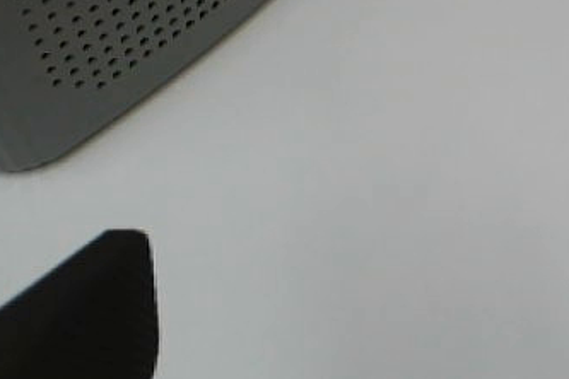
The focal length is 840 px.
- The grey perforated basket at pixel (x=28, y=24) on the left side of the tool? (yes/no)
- yes
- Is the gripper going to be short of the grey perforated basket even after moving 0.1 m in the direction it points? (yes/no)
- yes
